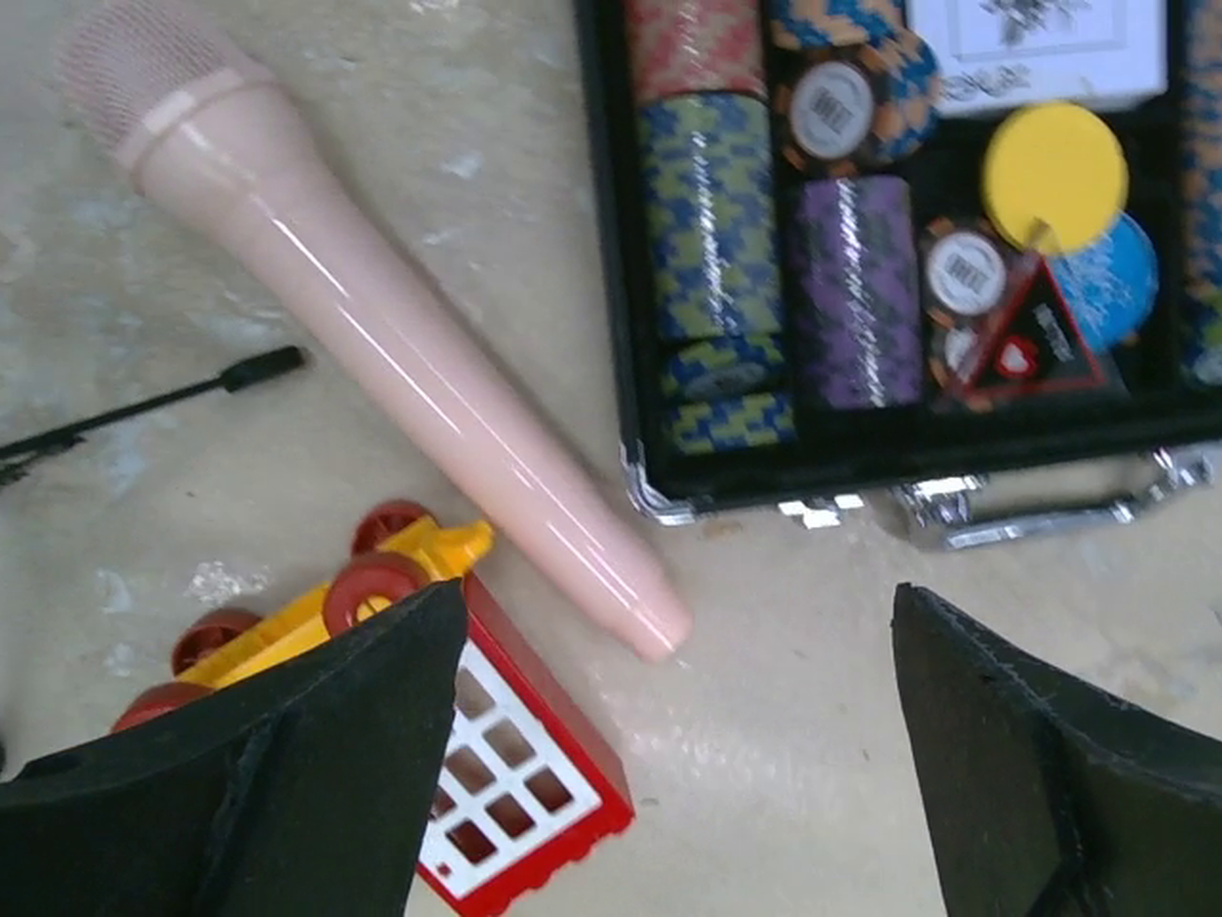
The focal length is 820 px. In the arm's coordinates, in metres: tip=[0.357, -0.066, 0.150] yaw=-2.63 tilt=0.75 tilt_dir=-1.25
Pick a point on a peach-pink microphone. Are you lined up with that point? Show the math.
Peach-pink microphone: pixel (184, 106)
Spot straight below the gripper: (630, 509)
Offset right in the image: about -0.112 m
Offset up in the image: about 0.105 m
Image right, in the arm's axes = (cos(yaw), sin(yaw)) = (cos(-2.63), sin(-2.63)) = (-0.872, -0.490)
Image up, in the arm's axes = (-sin(yaw), cos(yaw)) = (0.490, -0.872)
Move = offset right * image right + offset up * image up = -0.112 * (-0.872, -0.490) + 0.105 * (0.490, -0.872) = (0.149, -0.037) m
New position = tip + move = (0.357, -0.066) + (0.149, -0.037) = (0.506, -0.103) m
Length of the move = sqrt(0.149^2 + (-0.037)^2) = 0.154 m
Lined up (within 0.02 m)? 0.154 >= 0.02, so no
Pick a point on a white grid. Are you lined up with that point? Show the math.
White grid: pixel (459, 874)
Spot straight below the gripper: (630, 509)
Offset right in the image: about -0.053 m
Offset up in the image: about -0.115 m
Image right, in the arm's axes = (cos(yaw), sin(yaw)) = (cos(-2.63), sin(-2.63)) = (-0.872, -0.490)
Image up, in the arm's axes = (-sin(yaw), cos(yaw)) = (0.490, -0.872)
Move = offset right * image right + offset up * image up = -0.053 * (-0.872, -0.490) + (-0.115) * (0.490, -0.872) = (-0.010, 0.126) m
New position = tip + move = (0.357, -0.066) + (-0.010, 0.126) = (0.347, 0.060) m
Length of the move = sqrt((-0.010)^2 + 0.126^2) = 0.126 m
Lined up (within 0.02 m)? 0.126 >= 0.02, so no
